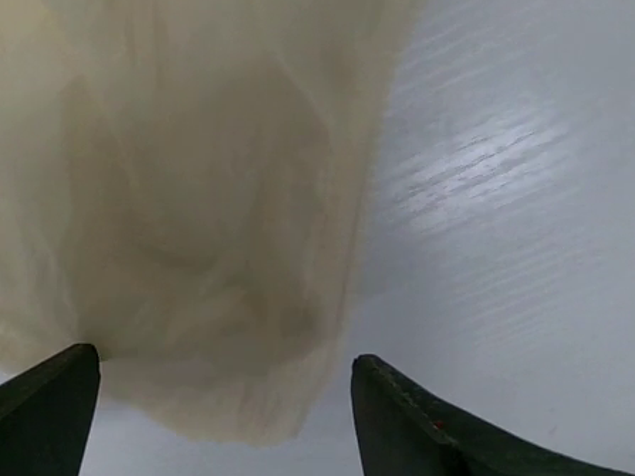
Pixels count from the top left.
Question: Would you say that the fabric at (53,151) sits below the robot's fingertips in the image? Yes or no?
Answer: No.

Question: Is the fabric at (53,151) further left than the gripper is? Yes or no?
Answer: Yes.

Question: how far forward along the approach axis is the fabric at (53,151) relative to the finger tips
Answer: Around 1.3 in.

